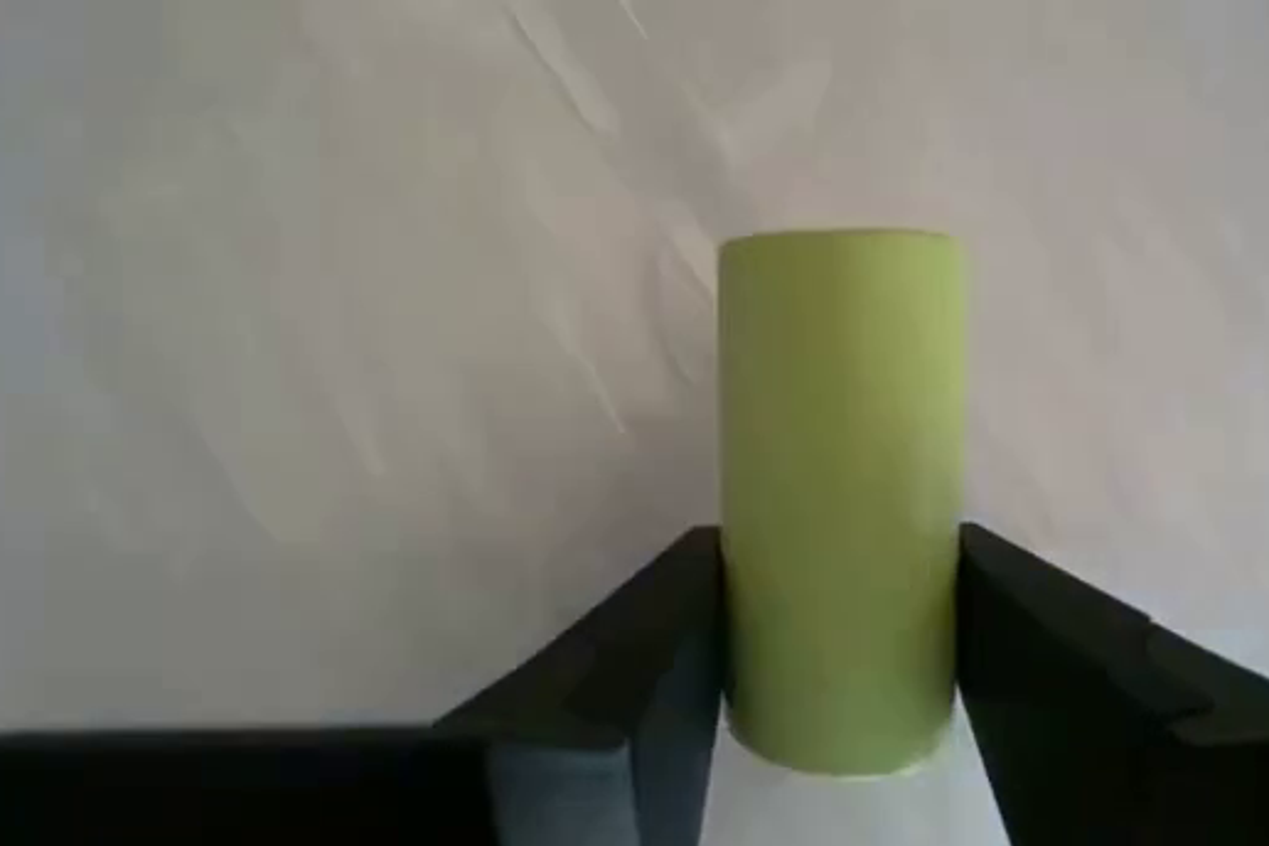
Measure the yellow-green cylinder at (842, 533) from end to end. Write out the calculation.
Physical size ≈ 6.0 cm
Edge pixels: (842, 232), (842, 773)
Apparent size = 773 − 232 = 541 px
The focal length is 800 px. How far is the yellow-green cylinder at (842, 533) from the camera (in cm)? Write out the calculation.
Distance from the camera = focal length × physical size / apparent size = 800 × 6.0 / 541 = 8.9 cm
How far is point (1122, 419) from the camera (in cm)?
13.5
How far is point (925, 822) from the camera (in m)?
0.130
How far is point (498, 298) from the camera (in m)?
0.130
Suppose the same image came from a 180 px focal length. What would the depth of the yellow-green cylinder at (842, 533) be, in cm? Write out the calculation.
Distance from the camera = focal length × physical size / apparent size = 180 × 6.0 / 541 = 2.0 cm
